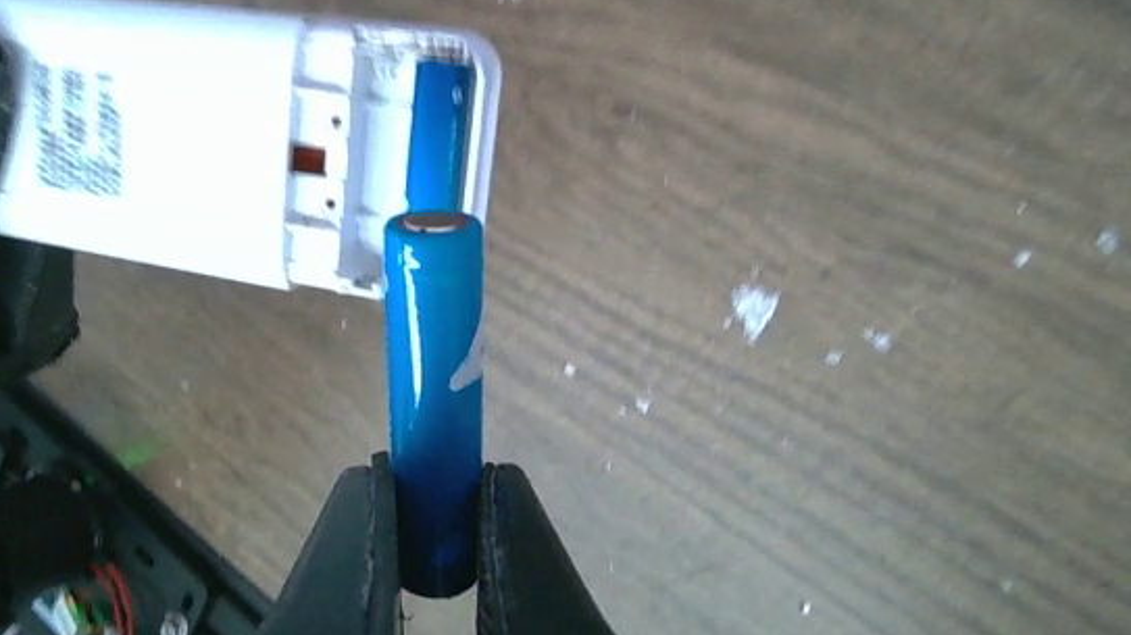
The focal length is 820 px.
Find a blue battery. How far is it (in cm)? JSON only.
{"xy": [434, 246], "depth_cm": 7.9}
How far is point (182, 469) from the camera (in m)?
0.433
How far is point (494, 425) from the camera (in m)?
0.354
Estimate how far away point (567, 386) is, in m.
0.339
